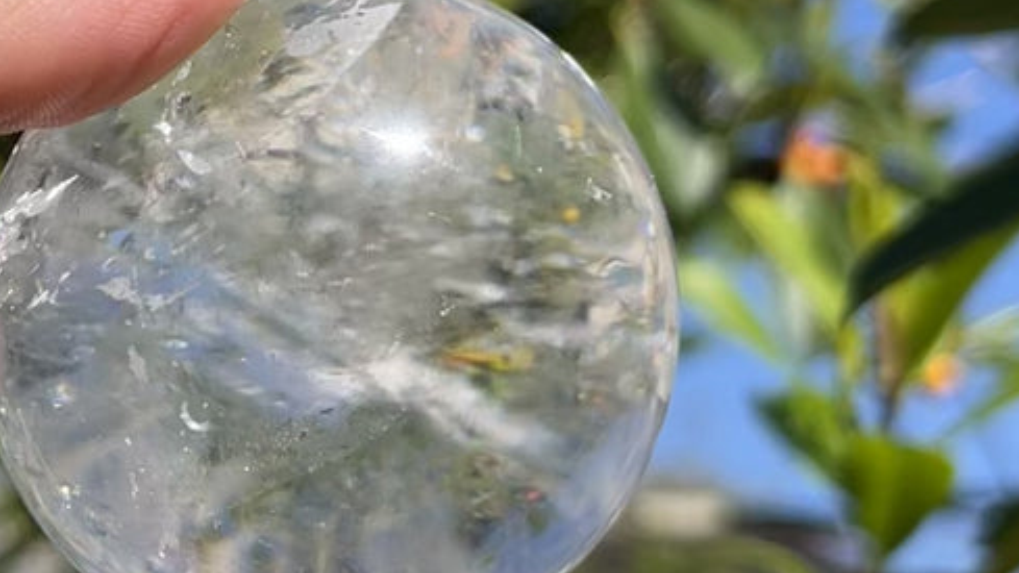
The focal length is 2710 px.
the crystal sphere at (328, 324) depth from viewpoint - 18.8 centimeters
